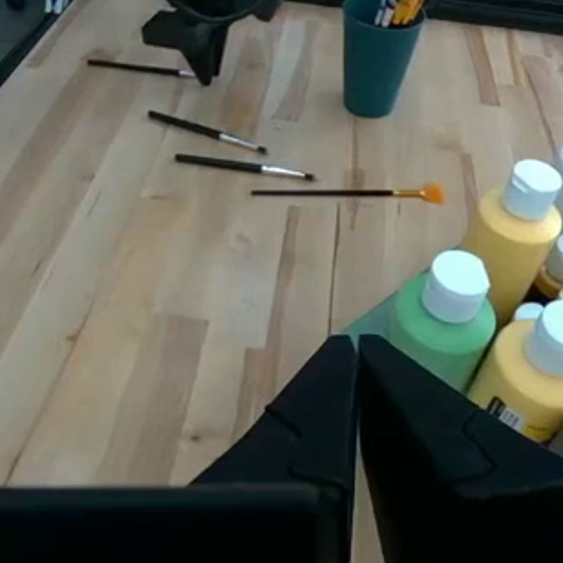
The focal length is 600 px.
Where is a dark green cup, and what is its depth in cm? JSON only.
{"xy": [377, 48], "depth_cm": 56.2}
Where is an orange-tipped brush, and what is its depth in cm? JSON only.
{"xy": [430, 194], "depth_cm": 55.6}
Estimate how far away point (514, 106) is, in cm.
67.3
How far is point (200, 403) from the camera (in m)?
0.392
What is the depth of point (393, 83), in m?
0.598
